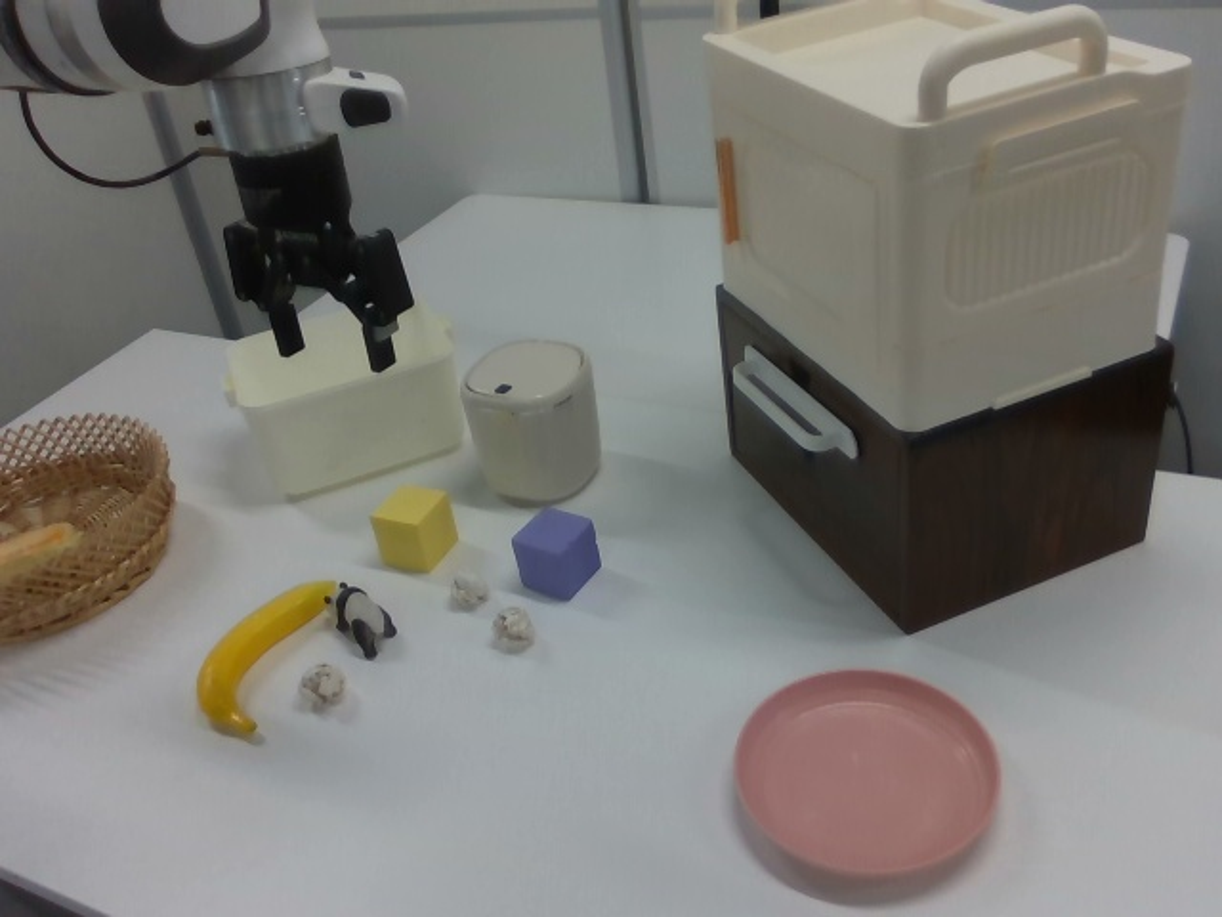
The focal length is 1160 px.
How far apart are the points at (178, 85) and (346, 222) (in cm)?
15.7
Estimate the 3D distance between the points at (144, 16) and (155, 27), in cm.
0.8
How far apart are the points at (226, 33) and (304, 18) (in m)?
0.083
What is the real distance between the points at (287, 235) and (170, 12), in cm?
20.0
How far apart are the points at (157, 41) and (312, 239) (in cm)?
18.9
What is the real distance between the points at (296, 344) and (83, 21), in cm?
30.3
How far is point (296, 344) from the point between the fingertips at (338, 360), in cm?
4.5
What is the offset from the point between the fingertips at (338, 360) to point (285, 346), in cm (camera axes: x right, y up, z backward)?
-4.3, 1.1, -1.0
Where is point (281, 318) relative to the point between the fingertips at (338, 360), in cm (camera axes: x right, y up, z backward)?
-4.4, 3.2, -0.2
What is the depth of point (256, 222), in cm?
79.6
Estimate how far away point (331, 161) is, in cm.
79.1
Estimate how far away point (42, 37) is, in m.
0.665
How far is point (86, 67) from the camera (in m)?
0.670
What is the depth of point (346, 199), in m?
0.810
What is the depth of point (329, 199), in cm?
79.5
